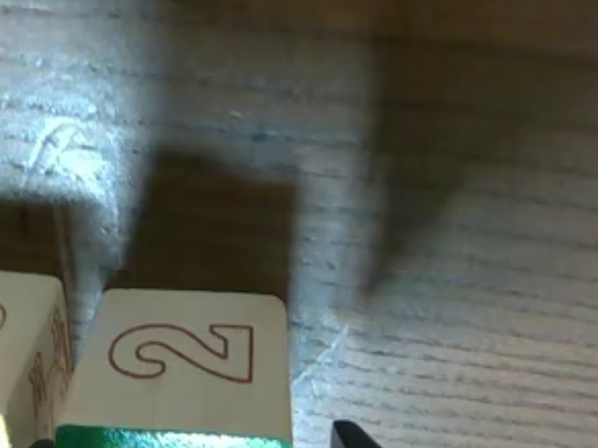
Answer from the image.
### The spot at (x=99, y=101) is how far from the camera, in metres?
0.090 m

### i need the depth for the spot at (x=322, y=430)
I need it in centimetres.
12.1 cm

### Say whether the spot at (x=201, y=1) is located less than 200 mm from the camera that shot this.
yes

